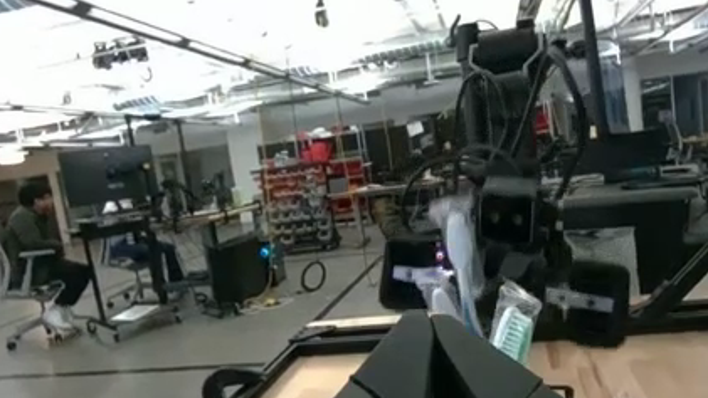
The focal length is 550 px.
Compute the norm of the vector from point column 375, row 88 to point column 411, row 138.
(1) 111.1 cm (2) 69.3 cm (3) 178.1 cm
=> 2
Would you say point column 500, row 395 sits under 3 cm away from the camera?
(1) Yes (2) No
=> 2
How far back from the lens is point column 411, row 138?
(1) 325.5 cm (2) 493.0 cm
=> 2
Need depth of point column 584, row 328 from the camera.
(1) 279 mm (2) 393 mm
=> 2
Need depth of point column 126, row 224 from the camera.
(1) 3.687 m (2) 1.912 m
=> 1
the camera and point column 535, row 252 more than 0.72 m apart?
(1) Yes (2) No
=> 2
